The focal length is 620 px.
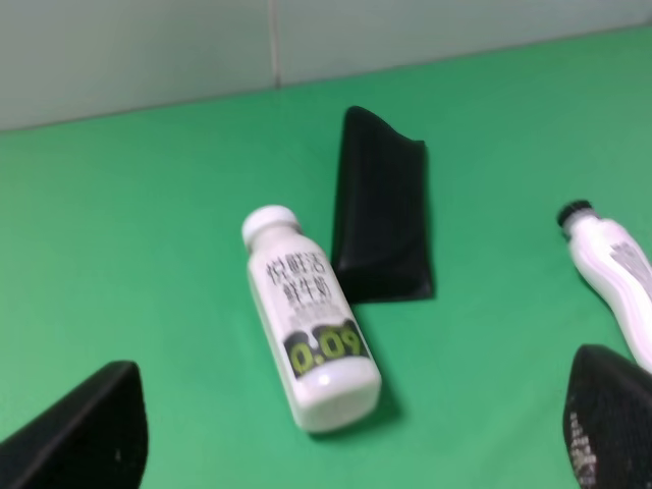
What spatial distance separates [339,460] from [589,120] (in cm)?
34.3

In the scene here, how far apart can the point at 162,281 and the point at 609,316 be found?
0.859 ft

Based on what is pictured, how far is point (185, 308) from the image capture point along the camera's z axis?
0.357 metres

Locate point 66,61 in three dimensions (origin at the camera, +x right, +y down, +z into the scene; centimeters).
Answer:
(-19.3, -13.4, 46.7)

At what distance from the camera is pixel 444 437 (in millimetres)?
319

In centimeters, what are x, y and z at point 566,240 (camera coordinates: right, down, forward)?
(15.2, 0.0, 39.3)

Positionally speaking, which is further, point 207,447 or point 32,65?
point 32,65

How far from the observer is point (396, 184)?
1.229 feet

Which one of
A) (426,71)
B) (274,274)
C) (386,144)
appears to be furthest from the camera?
(426,71)

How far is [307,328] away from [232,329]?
0.247ft

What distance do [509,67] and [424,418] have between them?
0.358m

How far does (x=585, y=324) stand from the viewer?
358 mm

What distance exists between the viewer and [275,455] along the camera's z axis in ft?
1.026

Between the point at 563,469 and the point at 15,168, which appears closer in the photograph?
the point at 563,469

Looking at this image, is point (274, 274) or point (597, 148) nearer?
point (274, 274)

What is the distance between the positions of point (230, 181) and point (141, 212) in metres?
0.066

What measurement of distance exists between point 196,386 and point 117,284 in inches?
3.20

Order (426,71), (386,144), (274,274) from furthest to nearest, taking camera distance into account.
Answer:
(426,71), (386,144), (274,274)

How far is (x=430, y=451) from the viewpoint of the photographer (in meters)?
0.315

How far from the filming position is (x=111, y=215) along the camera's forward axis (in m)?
0.404

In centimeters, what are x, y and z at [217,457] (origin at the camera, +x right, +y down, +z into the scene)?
(-5.4, 10.8, 31.2)

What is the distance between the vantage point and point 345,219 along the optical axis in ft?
1.185

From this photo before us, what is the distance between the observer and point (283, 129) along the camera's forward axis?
1.599 ft
